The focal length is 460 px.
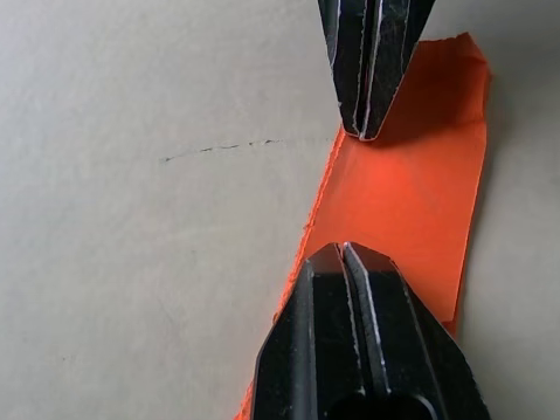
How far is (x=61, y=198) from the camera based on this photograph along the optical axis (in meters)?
0.13

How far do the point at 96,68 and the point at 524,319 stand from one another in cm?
14.2

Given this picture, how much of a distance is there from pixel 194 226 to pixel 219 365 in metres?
0.04

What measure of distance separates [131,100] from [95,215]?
0.04m

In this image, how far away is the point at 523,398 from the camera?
8.6 cm

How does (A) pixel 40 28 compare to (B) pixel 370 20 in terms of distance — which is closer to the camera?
(B) pixel 370 20

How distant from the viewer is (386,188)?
0.370 ft

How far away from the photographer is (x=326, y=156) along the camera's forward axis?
122 mm

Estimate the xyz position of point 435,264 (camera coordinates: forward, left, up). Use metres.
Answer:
(0.102, -0.035, -0.012)

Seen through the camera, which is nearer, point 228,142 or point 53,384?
point 53,384

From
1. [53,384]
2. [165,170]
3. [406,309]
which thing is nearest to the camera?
[406,309]

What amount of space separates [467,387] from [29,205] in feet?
0.38

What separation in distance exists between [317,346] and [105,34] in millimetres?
140

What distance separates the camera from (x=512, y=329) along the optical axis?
0.09 m

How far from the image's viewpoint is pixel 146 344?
0.10 meters

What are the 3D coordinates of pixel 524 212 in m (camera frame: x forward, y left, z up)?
(0.107, -0.058, -0.001)

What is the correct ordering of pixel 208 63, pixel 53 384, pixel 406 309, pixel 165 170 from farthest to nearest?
pixel 208 63
pixel 165 170
pixel 53 384
pixel 406 309

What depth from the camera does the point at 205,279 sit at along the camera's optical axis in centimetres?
10.9

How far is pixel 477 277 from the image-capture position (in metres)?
0.10

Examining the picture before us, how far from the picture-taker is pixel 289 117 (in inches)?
5.17

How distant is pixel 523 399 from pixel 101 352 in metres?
0.09

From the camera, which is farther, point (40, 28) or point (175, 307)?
point (40, 28)

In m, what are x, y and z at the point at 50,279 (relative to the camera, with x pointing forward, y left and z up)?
(0.114, 0.055, -0.017)
